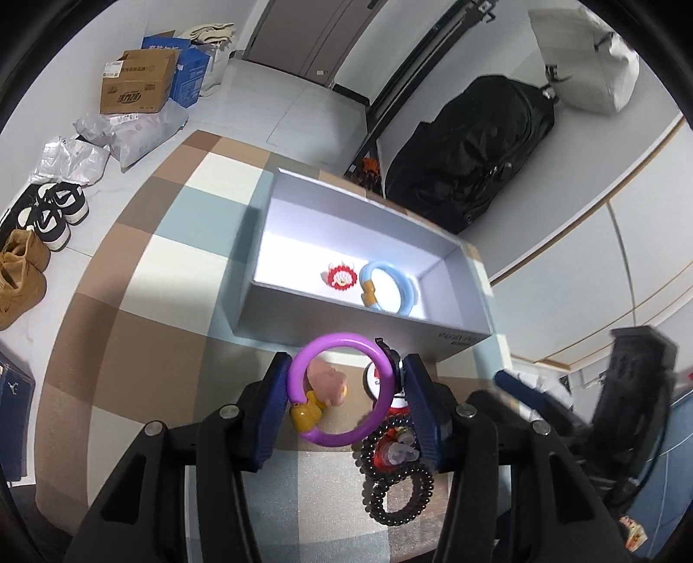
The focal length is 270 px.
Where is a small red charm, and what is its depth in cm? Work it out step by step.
Position in the image: (340, 276)
Edges: (326, 277), (357, 277)
Size in pixels = 357 - 326 = 31 px
Real size ~ 2.3 cm
Distance from the camera = focal length * real size / size in pixels = 270 * 2.3 / 31 = 20.0 cm
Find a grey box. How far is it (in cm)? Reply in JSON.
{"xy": [311, 223], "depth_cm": 20.4}
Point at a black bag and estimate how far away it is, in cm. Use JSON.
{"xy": [448, 173], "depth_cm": 45.3}
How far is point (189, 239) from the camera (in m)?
0.169
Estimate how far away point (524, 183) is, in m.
0.421
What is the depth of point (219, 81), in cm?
102.1
